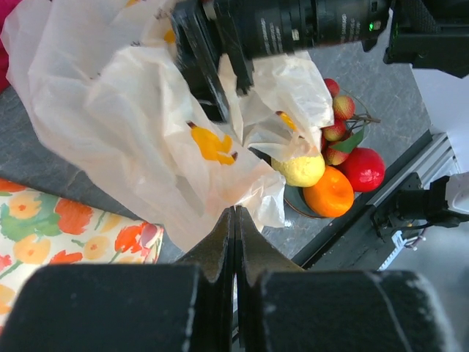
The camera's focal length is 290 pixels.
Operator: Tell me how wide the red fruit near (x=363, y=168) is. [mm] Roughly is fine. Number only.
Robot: 70
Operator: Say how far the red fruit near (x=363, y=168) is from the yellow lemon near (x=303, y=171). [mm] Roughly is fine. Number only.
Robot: 132
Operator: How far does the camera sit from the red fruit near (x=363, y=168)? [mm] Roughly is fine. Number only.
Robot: 468
